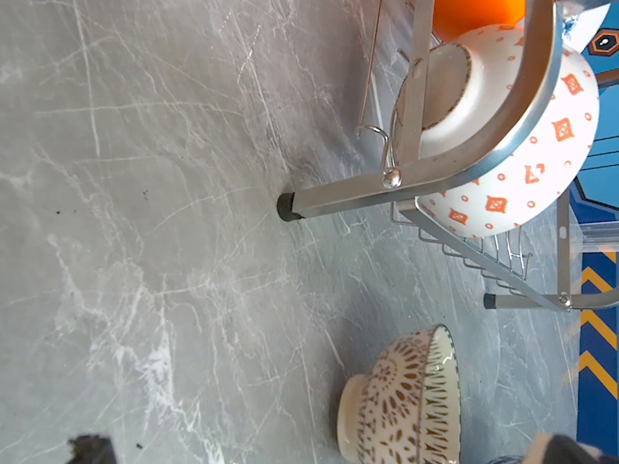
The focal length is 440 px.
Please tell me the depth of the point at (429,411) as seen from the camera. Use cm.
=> 30.5 cm
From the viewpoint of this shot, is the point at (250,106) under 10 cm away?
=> no
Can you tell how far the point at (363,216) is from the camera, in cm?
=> 32.1 cm
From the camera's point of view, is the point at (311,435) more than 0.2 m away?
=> yes
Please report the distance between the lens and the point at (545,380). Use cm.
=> 61.6 cm
